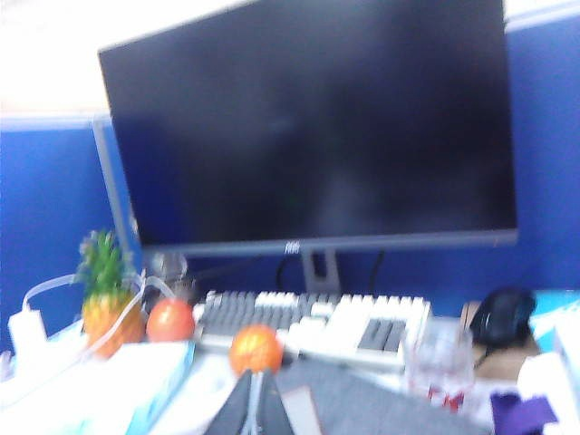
I need to know if point 166,263 is closer than 10 inches to the camera. (Y/N) N
How far is it from point 405,114 over to the monitor at 308,128? 5.3 inches
Range to point 140,265? 39.5 inches
which one is more distant point 2,205 or the monitor at 308,128 Point 2,205
Is point 94,361 located more distant from the camera compared to point 63,151? (Y/N) N
i need the depth for point 20,291 30.4 inches
Point 405,114 is how far from the camera? 20.7 inches
